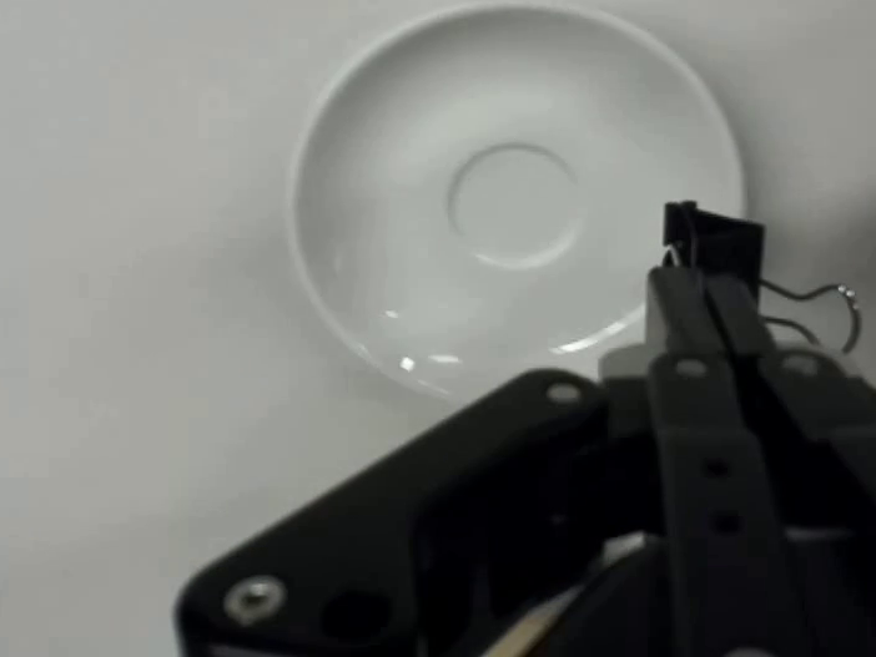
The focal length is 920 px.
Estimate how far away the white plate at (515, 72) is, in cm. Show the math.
Physical size ≈ 11.5 cm
Opposite edges: (360, 357), (639, 30)
Size in pixels = √((639 - 360)² + (357 - 30)²) = 430 px
Distance = focal length · physical size / size in pixels = 920 · 11.5 / 430 = 24.6 cm
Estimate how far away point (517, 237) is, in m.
0.253
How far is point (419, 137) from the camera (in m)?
0.238
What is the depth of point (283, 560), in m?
0.091
